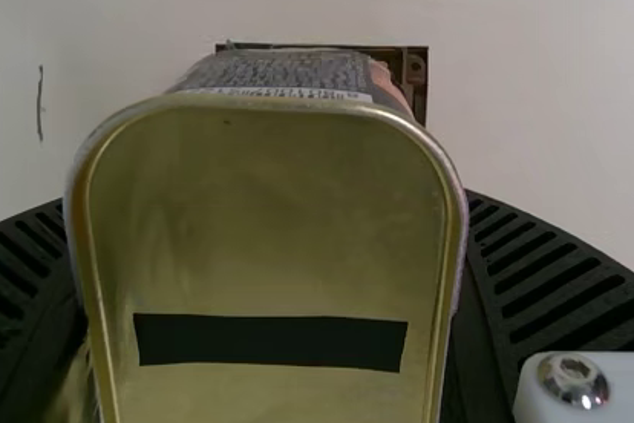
Starting a slow downward pan at the top of the picture, which would a viewer see before the other: the dark-framed scanner or the black strip?
the dark-framed scanner
With a depth crop keeping only points farther than some threshold, which of the black strip or the dark-framed scanner could be kept while the other is removed?
the dark-framed scanner
Would the dark-framed scanner appear on the left or right if this photo were shown mirrored?
left
If the arm was aimed at the black strip but stopped at the dark-framed scanner, on which side of its target did it miss, left or right?
right
